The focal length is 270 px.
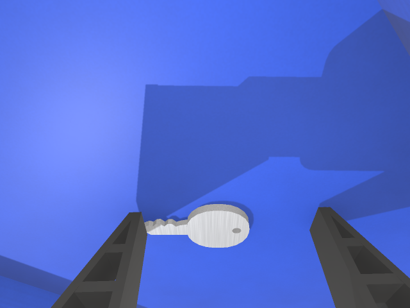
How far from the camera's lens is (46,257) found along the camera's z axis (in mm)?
144

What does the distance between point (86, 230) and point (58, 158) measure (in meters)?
0.045

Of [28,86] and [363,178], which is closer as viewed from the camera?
[28,86]

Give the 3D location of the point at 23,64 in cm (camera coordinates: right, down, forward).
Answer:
(-5.2, -2.6, 7.7)

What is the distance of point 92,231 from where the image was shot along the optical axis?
0.420 ft

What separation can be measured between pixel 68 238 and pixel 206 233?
6.9 cm

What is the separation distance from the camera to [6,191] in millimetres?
111

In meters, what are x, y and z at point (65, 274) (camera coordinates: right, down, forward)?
(-0.081, 0.070, 0.157)

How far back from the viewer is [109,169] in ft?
0.336

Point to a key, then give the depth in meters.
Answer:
[206, 226], 0.118 meters

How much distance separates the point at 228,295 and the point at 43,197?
0.405 feet

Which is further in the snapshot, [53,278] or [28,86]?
[53,278]

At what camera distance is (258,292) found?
0.547ft

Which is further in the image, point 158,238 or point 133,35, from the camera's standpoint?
point 158,238

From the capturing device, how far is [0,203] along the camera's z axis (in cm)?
11.6

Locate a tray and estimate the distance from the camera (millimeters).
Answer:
(199, 139), 93 millimeters

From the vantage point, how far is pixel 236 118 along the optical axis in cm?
8.7

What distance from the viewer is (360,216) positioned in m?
0.117
